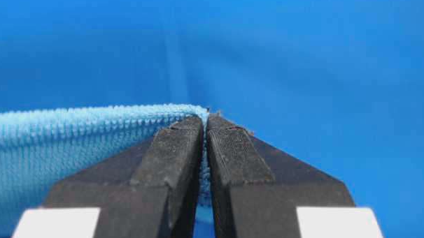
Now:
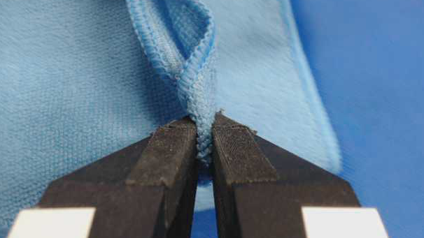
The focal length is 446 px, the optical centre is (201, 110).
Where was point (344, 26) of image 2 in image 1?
out of view
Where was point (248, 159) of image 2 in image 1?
on the gripper
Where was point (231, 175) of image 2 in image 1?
on the gripper
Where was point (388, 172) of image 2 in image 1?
out of view
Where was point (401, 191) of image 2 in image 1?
out of view
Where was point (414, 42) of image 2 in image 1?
out of view
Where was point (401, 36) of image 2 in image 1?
out of view
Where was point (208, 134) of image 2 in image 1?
moved
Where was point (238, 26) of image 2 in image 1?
out of view
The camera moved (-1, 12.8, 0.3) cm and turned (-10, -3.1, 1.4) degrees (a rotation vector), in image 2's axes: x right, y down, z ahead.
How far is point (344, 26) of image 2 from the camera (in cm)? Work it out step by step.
Same point in image 1: out of view, so can't triangulate
Estimated depth ~ 20.3 cm
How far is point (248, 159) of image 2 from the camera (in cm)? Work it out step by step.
Same point in image 1: it moves with the camera, so can't triangulate
Estimated depth ~ 11.1 cm
